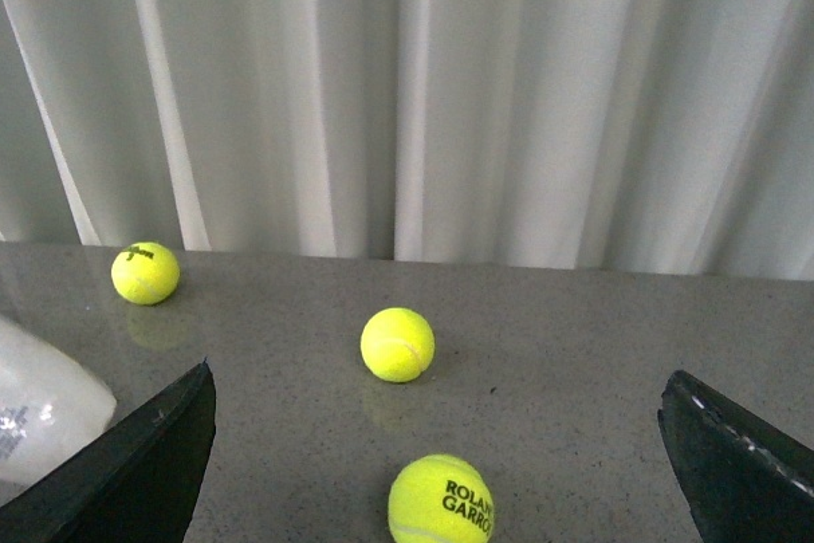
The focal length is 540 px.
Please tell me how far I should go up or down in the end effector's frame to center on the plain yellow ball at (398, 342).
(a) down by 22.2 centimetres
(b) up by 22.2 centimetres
(a) down by 22.2 centimetres
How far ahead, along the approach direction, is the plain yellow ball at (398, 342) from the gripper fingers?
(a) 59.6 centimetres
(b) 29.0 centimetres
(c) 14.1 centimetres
(b) 29.0 centimetres
